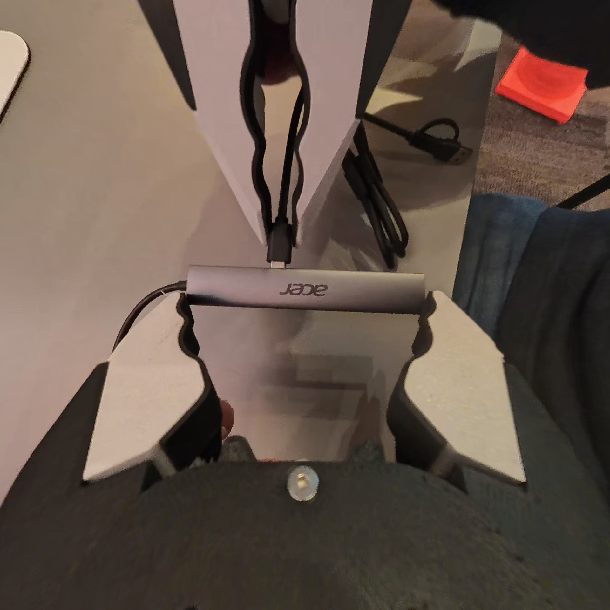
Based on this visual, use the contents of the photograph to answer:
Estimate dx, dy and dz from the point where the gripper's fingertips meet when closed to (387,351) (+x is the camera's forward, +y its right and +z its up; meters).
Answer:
(0.042, 0.059, -0.044)

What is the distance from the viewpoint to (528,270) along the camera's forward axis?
21.7 centimetres

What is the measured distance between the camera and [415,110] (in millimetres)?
219

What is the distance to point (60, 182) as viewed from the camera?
0.712 feet

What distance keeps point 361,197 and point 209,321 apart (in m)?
0.151

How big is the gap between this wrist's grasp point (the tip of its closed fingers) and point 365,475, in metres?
0.103

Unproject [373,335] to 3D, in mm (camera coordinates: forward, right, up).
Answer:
(188, 50, -22)

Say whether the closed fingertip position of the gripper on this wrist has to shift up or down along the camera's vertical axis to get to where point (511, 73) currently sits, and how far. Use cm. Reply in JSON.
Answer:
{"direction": "up", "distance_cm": 89.0}

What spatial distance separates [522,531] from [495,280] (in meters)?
0.230

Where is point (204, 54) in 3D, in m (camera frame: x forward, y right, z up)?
(0.090, -0.036, 0.089)

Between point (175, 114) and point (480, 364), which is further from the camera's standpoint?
point (175, 114)

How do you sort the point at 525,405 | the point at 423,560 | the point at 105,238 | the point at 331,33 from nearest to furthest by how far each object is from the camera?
the point at 423,560 < the point at 525,405 < the point at 331,33 < the point at 105,238

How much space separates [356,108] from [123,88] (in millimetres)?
257

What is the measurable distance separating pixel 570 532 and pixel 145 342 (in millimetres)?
114

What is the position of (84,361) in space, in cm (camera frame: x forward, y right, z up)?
(18.9, -16.3, -4.2)

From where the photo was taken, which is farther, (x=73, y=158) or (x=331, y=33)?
(x=73, y=158)

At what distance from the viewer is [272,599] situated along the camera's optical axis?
0.037 metres

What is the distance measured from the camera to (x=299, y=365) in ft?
0.607

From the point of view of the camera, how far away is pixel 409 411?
0.217 ft

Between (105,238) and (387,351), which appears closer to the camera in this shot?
(387,351)

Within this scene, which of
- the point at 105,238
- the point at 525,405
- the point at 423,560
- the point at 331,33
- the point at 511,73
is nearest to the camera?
the point at 423,560

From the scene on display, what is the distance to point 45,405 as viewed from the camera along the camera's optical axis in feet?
0.605

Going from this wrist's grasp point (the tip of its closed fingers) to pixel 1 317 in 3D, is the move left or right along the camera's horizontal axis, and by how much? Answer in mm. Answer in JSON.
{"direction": "left", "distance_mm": 235}

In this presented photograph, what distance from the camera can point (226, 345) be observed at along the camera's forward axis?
18.9 centimetres

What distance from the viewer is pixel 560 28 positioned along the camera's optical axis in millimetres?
165

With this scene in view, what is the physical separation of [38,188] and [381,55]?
0.282m

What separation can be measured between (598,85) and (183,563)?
0.346m
